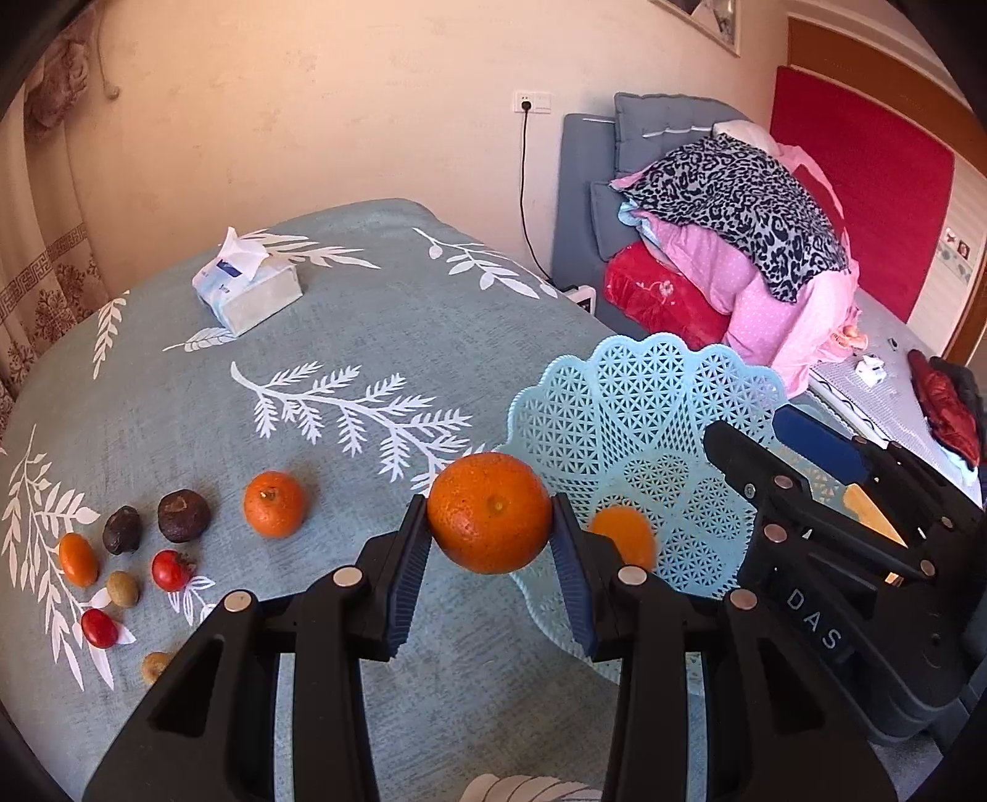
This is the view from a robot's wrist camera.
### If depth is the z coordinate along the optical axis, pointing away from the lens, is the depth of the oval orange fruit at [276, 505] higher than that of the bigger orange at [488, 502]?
Yes.

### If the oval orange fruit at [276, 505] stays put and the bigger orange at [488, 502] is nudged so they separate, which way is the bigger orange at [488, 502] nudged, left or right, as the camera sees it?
Right.

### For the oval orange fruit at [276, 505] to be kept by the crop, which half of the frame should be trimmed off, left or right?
Right.

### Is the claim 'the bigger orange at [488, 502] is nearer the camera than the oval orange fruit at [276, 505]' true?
Yes.

